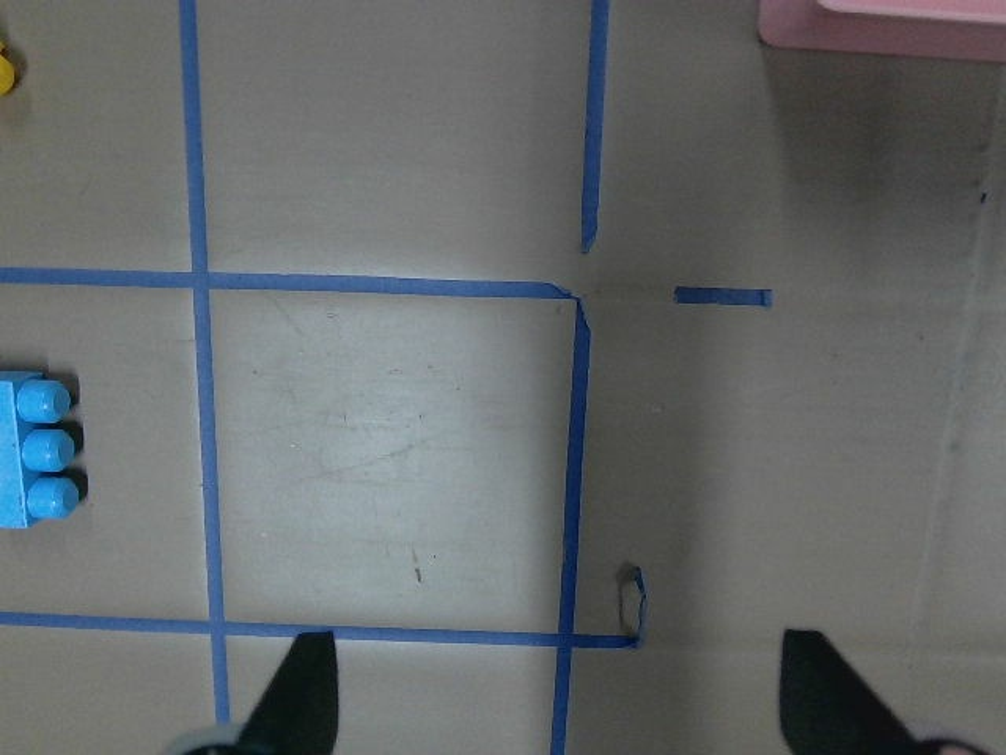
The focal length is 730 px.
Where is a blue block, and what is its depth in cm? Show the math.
Position in the image: (36, 449)
Endpoints: (39, 373), (39, 519)
Apparent size = 519 - 373 = 146 px
Physical size ≈ 9.3 cm
Depth = focal length × physical size / apparent size = 730 × 9.3 / 146 = 46.5 cm
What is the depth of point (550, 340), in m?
0.46
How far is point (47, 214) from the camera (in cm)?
44.9
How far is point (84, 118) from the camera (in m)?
0.44
